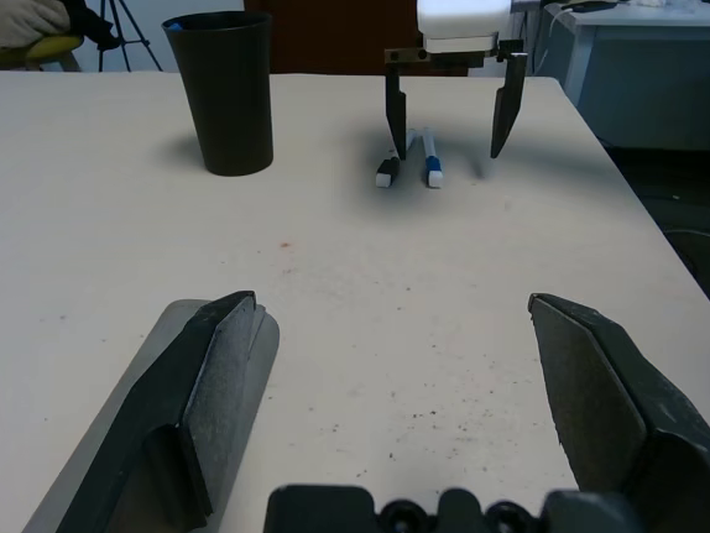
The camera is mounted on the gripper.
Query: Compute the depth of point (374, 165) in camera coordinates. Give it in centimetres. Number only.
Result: 41.0
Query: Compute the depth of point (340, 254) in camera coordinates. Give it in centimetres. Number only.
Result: 30.5
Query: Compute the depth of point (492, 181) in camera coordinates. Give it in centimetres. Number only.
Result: 38.0
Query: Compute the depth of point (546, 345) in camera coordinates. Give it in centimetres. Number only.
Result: 11.1
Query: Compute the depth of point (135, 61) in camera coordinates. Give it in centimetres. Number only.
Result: 205.8
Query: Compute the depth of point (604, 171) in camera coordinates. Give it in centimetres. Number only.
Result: 38.7
